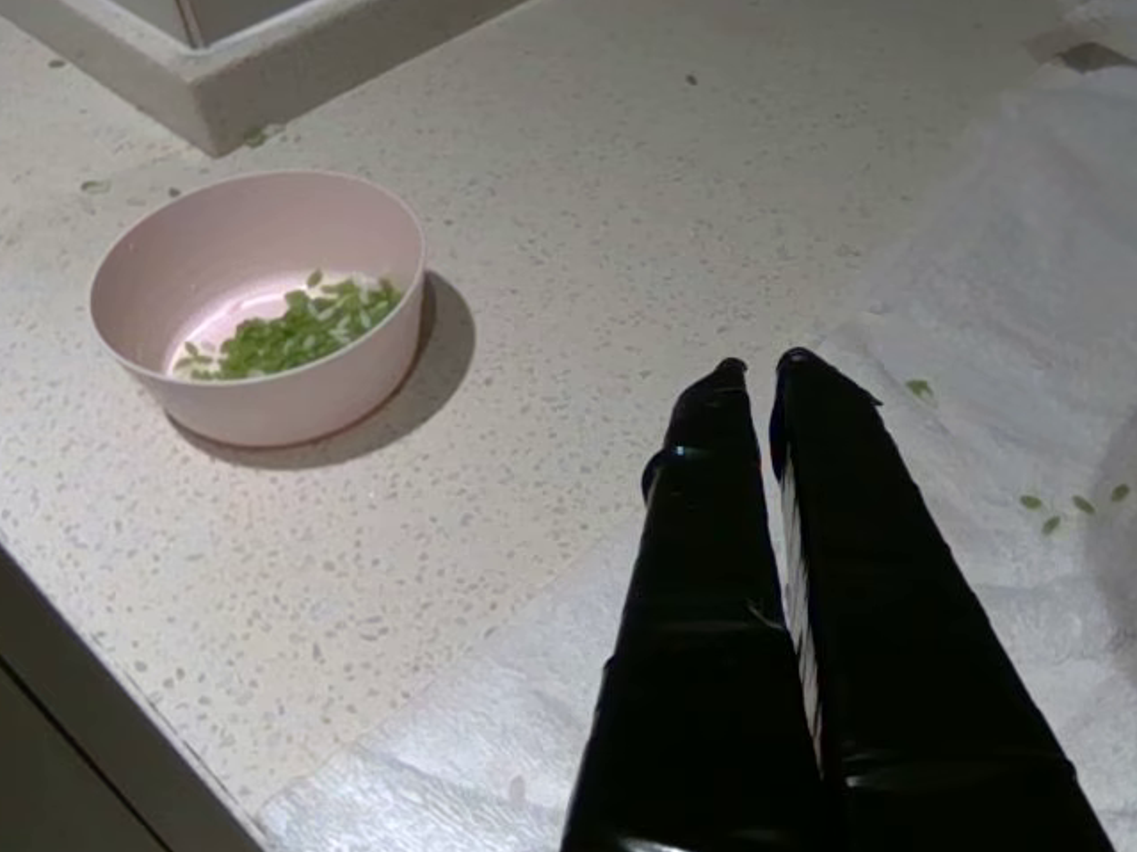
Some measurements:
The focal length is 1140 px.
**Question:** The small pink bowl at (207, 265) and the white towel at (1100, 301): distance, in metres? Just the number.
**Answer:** 0.36

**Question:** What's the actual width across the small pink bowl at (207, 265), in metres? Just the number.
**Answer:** 0.12

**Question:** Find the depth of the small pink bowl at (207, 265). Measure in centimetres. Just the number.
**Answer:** 45

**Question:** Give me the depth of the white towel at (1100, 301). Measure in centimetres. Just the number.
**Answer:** 45

